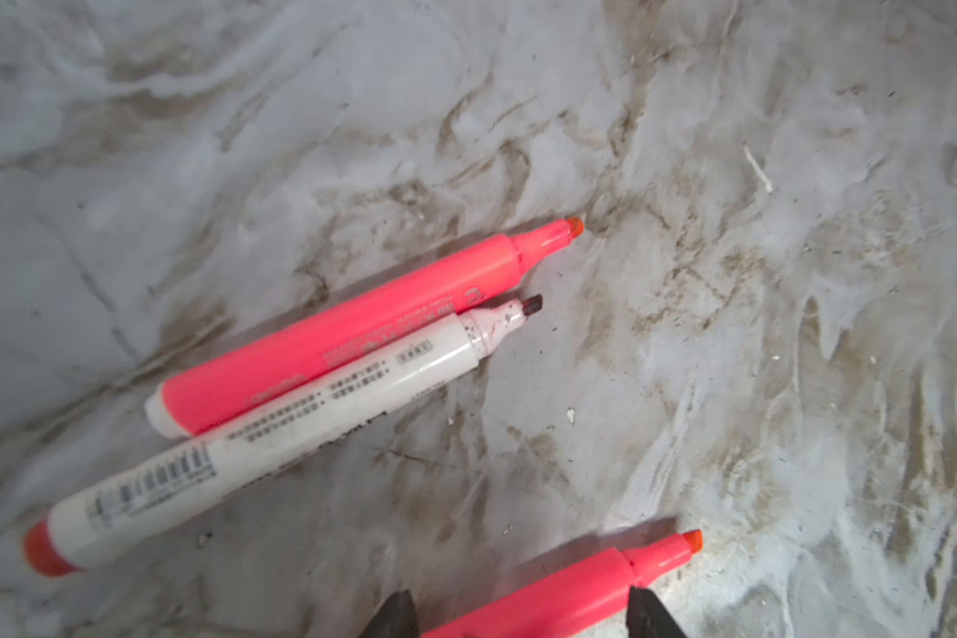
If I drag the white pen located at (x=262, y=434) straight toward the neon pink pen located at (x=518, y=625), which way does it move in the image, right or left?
right

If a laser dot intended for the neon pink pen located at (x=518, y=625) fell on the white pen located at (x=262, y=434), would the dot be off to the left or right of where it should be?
left

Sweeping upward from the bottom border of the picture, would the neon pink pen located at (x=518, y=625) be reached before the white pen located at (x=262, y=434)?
yes

